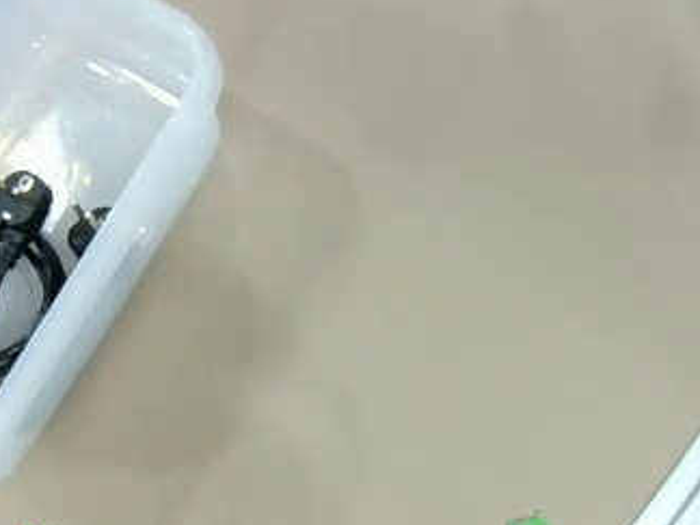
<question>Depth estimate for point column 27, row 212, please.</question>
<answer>Maybe 45.0 centimetres.</answer>
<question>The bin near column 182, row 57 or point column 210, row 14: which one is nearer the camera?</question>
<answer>Should be the bin near column 182, row 57.</answer>
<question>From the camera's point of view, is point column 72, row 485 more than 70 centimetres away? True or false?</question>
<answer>False</answer>
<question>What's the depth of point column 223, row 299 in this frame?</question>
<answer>I'd say 50.2 centimetres.</answer>
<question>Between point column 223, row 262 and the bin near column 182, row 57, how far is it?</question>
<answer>That's roughly 13.7 centimetres.</answer>
